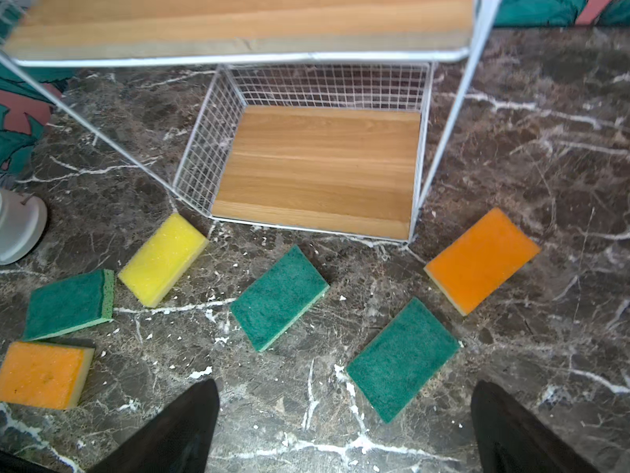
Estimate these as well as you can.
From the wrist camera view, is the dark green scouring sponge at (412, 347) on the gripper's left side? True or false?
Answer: False.
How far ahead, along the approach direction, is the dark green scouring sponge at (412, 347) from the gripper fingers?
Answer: Around 159 millimetres.
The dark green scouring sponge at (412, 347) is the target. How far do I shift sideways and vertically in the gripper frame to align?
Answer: Right by 83 millimetres, then down by 147 millimetres.
